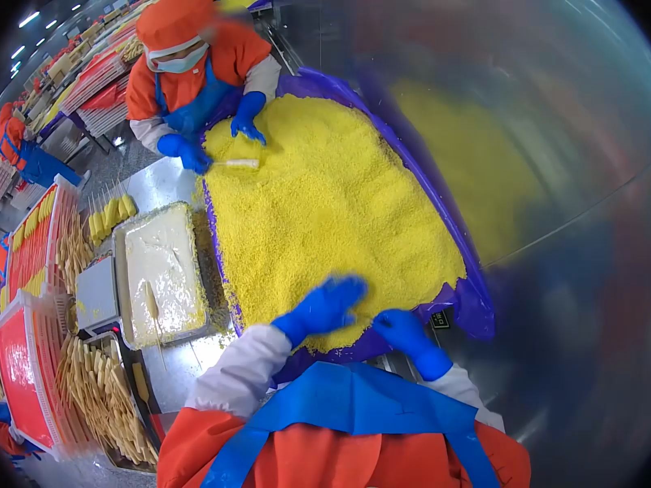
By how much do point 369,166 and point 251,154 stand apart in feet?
1.149

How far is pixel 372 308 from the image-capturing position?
22.00 inches

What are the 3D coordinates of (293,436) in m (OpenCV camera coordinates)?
(-0.038, 0.224, 0.227)

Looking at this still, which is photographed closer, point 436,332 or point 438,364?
point 438,364

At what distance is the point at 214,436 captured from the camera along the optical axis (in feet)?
0.660

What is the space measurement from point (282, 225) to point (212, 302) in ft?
0.944

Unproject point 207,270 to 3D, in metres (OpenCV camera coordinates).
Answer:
(-0.340, 0.076, 0.665)

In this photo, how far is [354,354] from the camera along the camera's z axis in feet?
1.725

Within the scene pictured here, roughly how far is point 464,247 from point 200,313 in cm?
67.5

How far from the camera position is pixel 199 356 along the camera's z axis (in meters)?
0.583

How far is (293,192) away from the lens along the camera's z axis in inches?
25.08

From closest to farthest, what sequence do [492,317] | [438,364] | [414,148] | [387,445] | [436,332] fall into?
[387,445], [438,364], [492,317], [414,148], [436,332]

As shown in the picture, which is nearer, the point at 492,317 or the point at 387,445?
the point at 387,445

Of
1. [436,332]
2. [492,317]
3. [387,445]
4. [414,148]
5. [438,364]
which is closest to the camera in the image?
[387,445]

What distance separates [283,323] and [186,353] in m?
0.366

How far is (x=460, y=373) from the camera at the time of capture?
38.5cm

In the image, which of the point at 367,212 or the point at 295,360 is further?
the point at 367,212

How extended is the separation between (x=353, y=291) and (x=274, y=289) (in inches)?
7.89

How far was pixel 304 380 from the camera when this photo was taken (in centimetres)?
35.6

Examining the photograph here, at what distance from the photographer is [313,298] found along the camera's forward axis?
1.693 ft

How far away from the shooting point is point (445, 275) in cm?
57.1

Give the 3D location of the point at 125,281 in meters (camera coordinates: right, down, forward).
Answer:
(-0.598, 0.108, 0.565)

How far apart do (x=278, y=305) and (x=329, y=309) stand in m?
0.139
